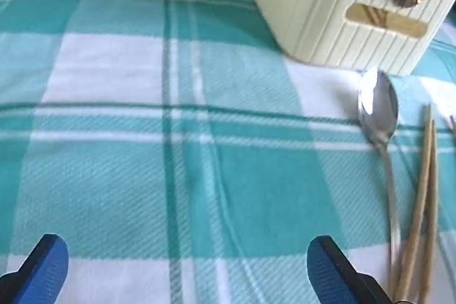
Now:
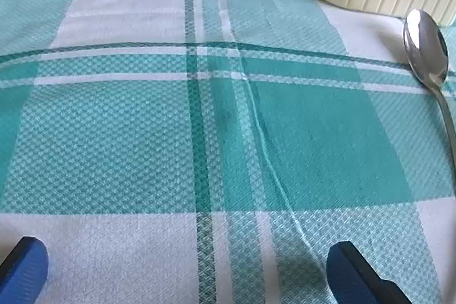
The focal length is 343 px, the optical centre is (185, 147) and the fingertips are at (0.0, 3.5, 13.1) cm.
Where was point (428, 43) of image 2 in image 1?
[380, 104]
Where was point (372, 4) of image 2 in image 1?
[333, 59]
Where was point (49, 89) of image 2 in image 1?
[44, 145]
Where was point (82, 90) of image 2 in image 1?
[74, 148]
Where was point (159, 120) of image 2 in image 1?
[140, 178]
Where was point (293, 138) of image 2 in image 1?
[249, 196]
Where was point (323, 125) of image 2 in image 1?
[274, 184]
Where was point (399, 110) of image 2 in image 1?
[344, 167]
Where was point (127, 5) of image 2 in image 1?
[110, 59]
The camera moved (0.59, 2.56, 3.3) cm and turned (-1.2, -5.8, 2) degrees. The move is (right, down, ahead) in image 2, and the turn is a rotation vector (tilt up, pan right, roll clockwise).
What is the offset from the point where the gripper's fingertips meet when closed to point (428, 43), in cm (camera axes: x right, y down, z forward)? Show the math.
Same point in image 1: (380, 104)
Lens distortion: too large to triangulate
Depth by eye: about 18.2 cm
Right of the camera: about 16.5 cm
Down from the camera: about -7.1 cm
From the fingertips = (right, down, depth) - fingertips = (16.5, -7.1, 18.2) - (0.0, 3.5, 13.1) = (16.5, -10.6, 5.1) cm
Between the fingers? no
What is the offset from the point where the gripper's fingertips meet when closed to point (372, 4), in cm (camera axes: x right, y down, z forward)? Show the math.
Same point in image 1: (333, 59)
Lens distortion: too large to triangulate
Depth by eye: about 22.0 cm
Right of the camera: about 14.4 cm
Down from the camera: about -11.1 cm
From the fingertips = (right, down, depth) - fingertips = (14.4, -11.1, 22.0) - (0.0, 3.5, 13.1) = (14.4, -14.6, 8.9) cm
Between the fingers? no
